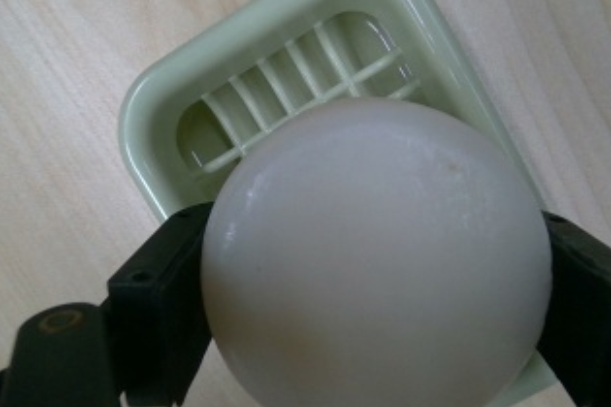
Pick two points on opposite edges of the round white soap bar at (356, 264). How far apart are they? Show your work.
Actual size ≈ 6.4 cm
Edges: (202, 264), (549, 264)
Size in pixels = 549 - 202 = 347 px
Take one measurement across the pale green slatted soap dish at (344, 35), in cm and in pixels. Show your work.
Actual size ≈ 8.3 cm
Edges: (125, 102), (470, 69)
Size in pixels = sqrt((470 - 125)^2 + (102 - 69)^2) = 347 px
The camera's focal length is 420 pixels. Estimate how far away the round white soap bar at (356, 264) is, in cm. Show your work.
Distance from the camera = focal length * actual size / size in pixels = 420 * 6.4 / 347 = 7.7 cm
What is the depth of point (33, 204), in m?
0.140
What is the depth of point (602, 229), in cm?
13.6
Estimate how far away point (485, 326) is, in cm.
7.5
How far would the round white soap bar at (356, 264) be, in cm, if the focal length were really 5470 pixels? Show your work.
Distance from the camera = focal length * actual size / size in pixels = 5470 * 6.4 / 347 = 100.9 cm
